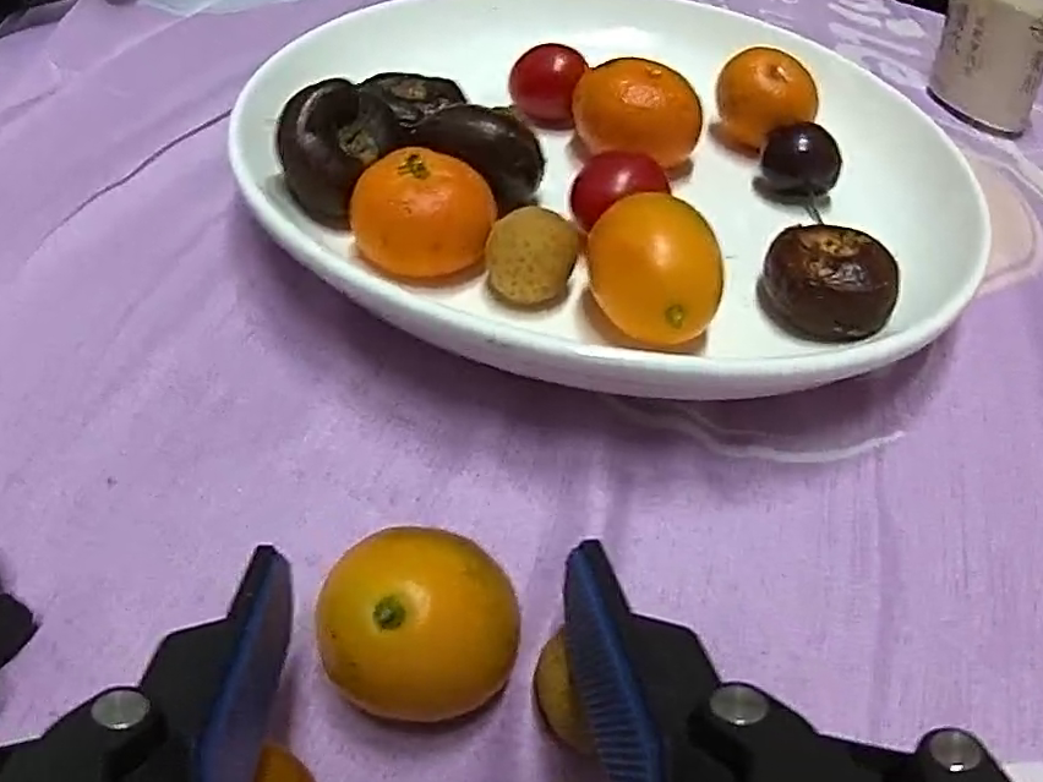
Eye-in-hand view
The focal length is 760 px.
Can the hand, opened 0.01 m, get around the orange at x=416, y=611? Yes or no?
no
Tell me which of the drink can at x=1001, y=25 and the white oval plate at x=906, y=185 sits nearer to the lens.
white oval plate
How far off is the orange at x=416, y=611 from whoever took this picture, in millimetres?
115
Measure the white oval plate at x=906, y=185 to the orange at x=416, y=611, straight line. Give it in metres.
0.23
